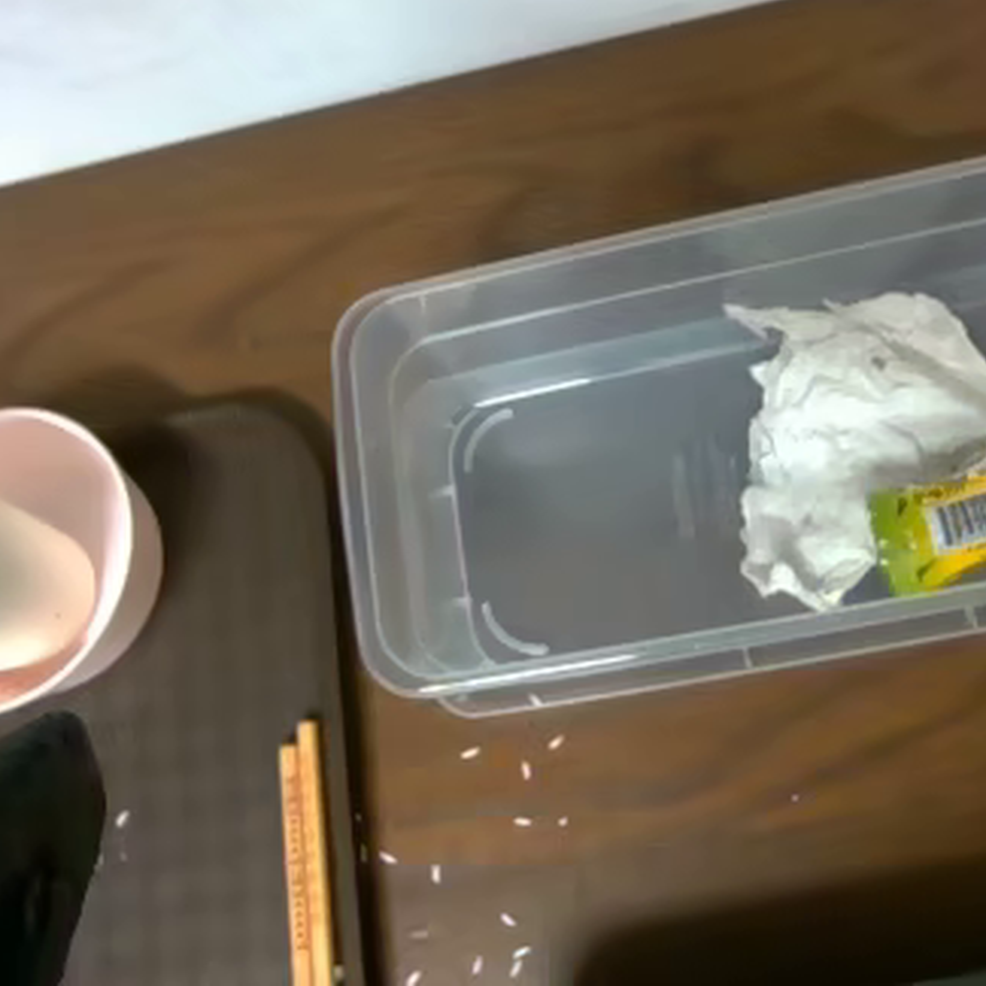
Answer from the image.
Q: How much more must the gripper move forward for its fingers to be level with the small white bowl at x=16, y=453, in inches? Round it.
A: 11 inches forward.
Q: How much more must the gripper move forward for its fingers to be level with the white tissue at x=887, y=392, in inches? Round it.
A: 10 inches forward.
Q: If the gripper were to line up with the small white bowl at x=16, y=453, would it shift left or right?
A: Confirmed: left.
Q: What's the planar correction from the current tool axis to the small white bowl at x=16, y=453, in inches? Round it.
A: The gripper should go 9 inches to the left and 4 inches down.
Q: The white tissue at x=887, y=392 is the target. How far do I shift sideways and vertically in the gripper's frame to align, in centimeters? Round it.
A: To center the white tissue at x=887, y=392 on the tool axis, the gripper moves 12 centimeters to the right and 7 centimeters down.
